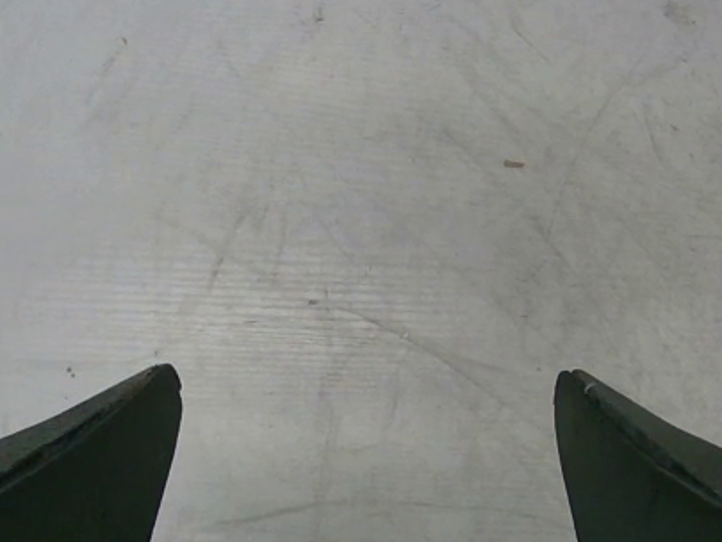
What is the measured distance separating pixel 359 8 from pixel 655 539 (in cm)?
32.5

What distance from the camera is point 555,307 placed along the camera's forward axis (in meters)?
0.342

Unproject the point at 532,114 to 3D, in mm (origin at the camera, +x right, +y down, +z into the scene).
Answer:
(88, -80, 360)

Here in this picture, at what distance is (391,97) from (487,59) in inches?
2.18

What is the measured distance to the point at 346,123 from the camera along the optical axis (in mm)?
352

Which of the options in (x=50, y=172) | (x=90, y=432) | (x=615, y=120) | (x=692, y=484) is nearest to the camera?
(x=692, y=484)

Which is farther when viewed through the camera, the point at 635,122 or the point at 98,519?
the point at 635,122

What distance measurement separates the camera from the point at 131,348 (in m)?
0.324

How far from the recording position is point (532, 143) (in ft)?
1.172

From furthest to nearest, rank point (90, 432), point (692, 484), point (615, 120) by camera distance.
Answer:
point (615, 120) > point (90, 432) > point (692, 484)

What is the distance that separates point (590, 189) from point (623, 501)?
274mm

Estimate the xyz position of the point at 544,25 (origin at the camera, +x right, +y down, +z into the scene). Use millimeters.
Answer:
(97, -129, 370)

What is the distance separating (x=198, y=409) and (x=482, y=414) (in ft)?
0.433

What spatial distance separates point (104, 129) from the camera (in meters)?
0.343

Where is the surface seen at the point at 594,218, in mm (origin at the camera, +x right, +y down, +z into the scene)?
(119, -27, 352)

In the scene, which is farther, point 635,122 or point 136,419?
point 635,122

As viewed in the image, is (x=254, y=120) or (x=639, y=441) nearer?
(x=639, y=441)

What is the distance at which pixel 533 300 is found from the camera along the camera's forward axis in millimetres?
342

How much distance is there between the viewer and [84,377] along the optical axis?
32.0cm

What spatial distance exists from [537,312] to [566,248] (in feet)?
0.119

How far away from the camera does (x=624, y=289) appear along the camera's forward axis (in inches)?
13.63

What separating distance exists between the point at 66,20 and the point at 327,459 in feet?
0.809

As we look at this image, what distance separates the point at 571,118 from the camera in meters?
0.361
